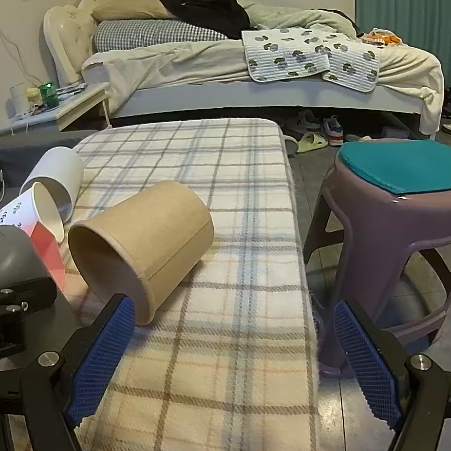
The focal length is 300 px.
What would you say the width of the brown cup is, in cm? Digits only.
7.2
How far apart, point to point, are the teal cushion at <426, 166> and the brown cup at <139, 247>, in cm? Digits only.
51.5
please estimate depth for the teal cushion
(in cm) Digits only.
46.6
